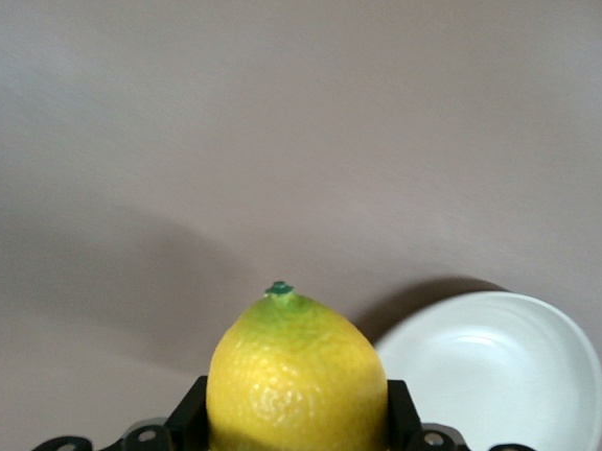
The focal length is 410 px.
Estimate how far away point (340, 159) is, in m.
0.242
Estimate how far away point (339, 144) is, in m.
0.240
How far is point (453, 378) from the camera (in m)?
0.276
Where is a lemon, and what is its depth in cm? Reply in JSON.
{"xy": [297, 390], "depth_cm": 11.9}
